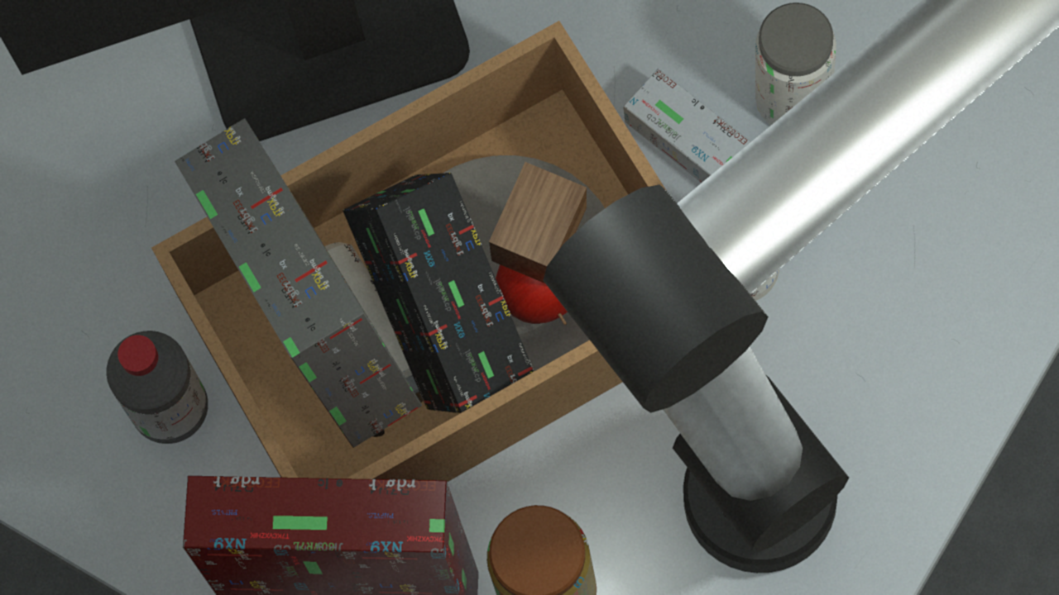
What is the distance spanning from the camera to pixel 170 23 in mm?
2733

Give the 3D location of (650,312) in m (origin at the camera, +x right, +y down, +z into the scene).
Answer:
(0.072, 0.009, 1.972)

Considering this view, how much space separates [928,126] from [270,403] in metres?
0.80

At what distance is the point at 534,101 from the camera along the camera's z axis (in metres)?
2.80

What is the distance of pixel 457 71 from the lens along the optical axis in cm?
281.4

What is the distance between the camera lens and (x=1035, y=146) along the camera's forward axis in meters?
2.77

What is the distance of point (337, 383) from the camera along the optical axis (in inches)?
99.05

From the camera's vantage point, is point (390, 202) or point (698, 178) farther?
point (698, 178)

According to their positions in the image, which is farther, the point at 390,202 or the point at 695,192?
the point at 390,202

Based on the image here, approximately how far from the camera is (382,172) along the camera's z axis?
2.76 m

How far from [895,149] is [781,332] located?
2.109ft

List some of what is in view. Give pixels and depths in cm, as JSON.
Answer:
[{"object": "jar", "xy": [540, 554], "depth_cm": 254.1}, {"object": "block", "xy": [537, 221], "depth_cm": 262.0}]

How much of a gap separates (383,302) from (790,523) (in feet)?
1.22

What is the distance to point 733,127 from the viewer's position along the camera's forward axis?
275.0 centimetres

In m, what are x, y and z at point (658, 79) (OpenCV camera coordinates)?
(0.108, -0.182, 2.767)

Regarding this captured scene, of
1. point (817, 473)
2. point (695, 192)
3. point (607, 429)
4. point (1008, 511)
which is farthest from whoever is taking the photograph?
point (1008, 511)

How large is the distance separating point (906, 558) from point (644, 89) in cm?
44.8

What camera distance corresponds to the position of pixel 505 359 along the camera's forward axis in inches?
103.27
